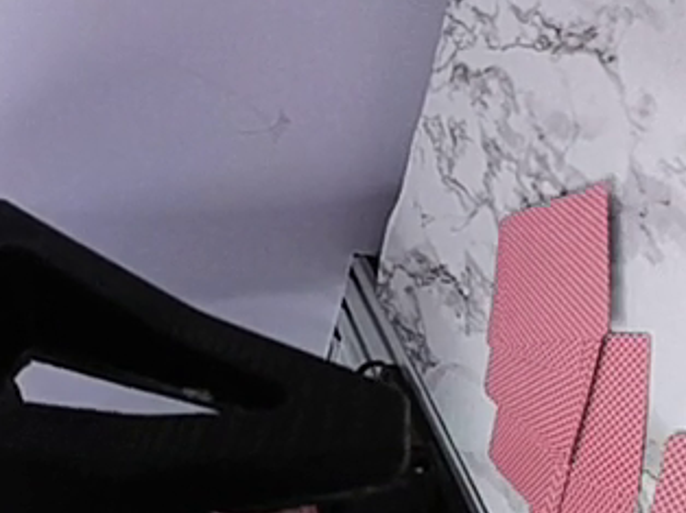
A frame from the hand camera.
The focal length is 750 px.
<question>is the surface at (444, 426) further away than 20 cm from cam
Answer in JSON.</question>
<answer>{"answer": true}</answer>
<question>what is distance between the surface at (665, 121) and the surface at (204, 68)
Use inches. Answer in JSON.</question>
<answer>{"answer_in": 12.7}</answer>
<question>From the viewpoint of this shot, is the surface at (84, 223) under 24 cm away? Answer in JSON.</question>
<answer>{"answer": false}</answer>
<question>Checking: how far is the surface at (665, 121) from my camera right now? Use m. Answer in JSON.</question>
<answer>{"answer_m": 0.274}</answer>
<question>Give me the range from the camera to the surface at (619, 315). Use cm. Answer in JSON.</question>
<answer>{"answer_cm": 29.5}</answer>
